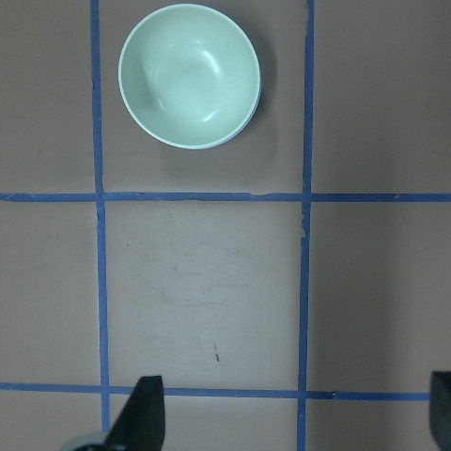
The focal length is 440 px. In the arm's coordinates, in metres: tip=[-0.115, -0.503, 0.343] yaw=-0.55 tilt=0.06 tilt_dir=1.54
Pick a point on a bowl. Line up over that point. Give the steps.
Bowl: pixel (189, 77)
Where the gripper would land: (282, 258)
Gap right in the image ≈ -0.100 m
Gap up in the image ≈ 0.206 m
Image right, in the arm's axes = (cos(yaw), sin(yaw)) = (cos(-0.55), sin(-0.55)) = (0.853, -0.523)
Image up, in the arm's axes = (-sin(yaw), cos(yaw)) = (0.523, 0.853)
Move = gap right * image right + gap up * image up = -0.100 * (0.853, -0.523) + 0.206 * (0.523, 0.853) = (0.022, 0.228) m
Goal = tip + move = (-0.115, -0.503) + (0.022, 0.228) = (-0.093, -0.275) m
Distance to move = sqrt(0.022^2 + 0.228^2) = 0.229 m
Lined up to begin with (within 0.02 m)? 0.229 >= 0.02, so no
